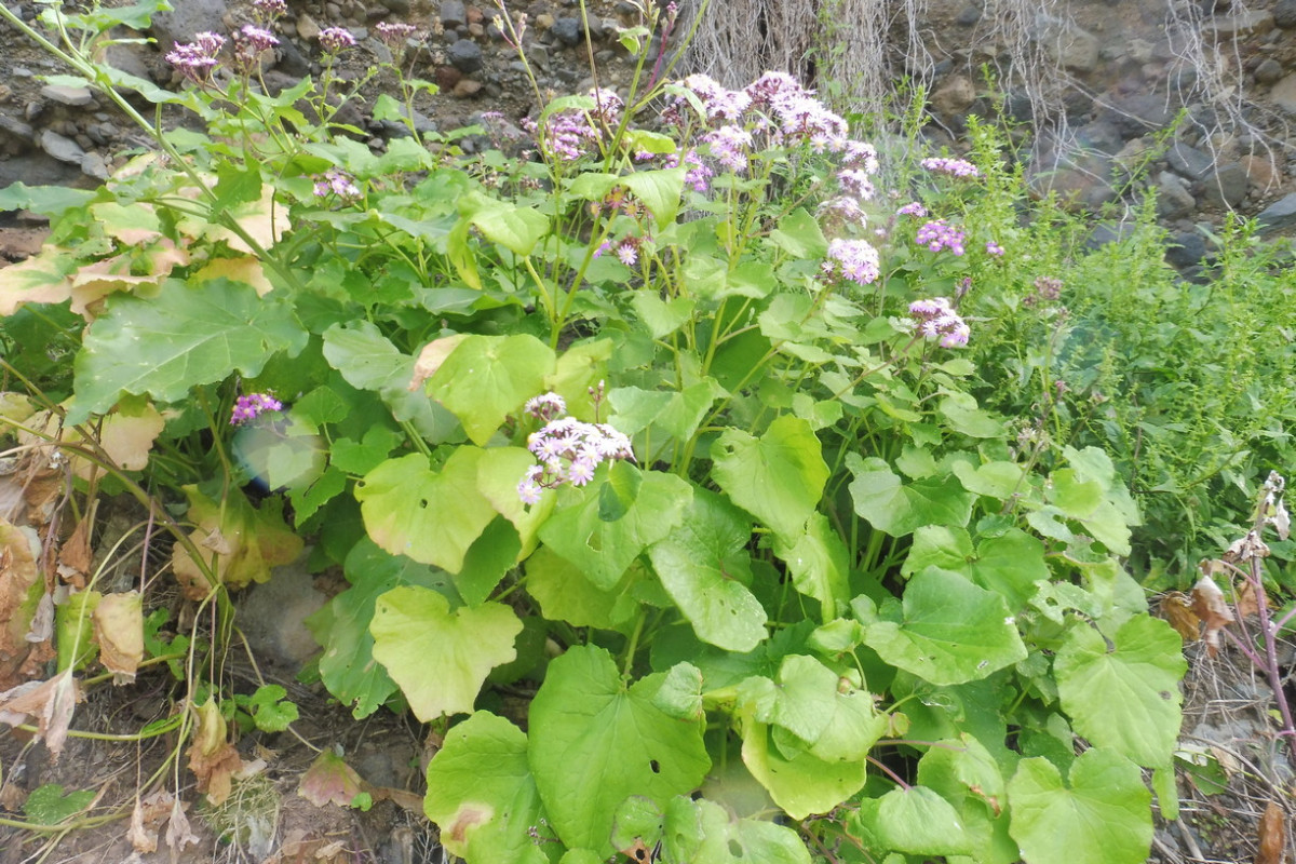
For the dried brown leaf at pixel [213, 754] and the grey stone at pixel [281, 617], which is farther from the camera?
The grey stone is more distant.
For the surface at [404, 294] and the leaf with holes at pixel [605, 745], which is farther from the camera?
The surface at [404, 294] is more distant.
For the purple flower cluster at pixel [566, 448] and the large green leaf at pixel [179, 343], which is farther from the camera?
The large green leaf is more distant.
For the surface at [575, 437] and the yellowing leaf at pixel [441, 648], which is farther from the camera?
The yellowing leaf at pixel [441, 648] is more distant.
